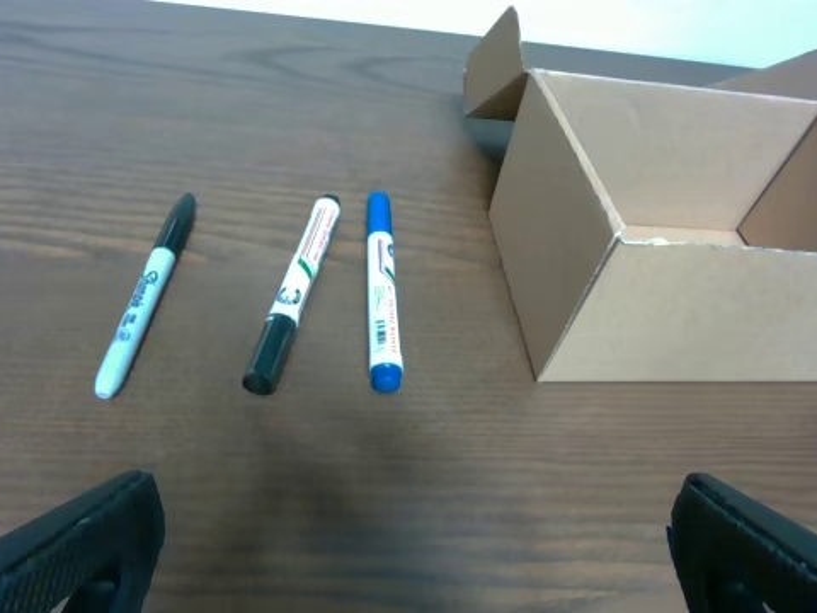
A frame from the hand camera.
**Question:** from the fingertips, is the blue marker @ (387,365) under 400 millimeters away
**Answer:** Yep

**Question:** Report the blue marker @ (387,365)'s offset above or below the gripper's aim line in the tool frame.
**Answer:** Down: 65 millimeters

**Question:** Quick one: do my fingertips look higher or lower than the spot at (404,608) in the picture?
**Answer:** Higher

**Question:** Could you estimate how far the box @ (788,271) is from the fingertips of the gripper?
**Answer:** 209 millimeters

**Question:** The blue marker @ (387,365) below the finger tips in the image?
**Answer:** Nope

